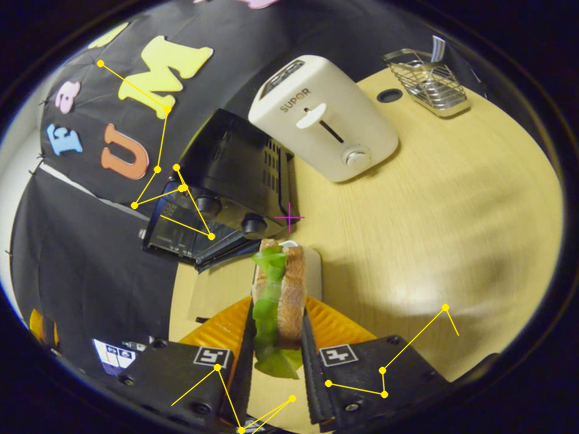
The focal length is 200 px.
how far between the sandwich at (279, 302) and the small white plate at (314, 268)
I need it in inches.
~3.7 inches

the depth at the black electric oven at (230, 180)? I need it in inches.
~8.6 inches

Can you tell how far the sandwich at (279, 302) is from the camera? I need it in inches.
~4.1 inches

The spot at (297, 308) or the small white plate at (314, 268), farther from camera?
the small white plate at (314, 268)

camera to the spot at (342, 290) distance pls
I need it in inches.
~6.9 inches

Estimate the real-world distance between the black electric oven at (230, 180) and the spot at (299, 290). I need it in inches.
~6.5 inches

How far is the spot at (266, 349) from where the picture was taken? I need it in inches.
~3.4 inches

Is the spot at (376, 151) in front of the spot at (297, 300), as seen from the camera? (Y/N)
N

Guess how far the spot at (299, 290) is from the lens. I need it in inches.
~4.3 inches

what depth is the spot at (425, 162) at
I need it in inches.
~6.4 inches

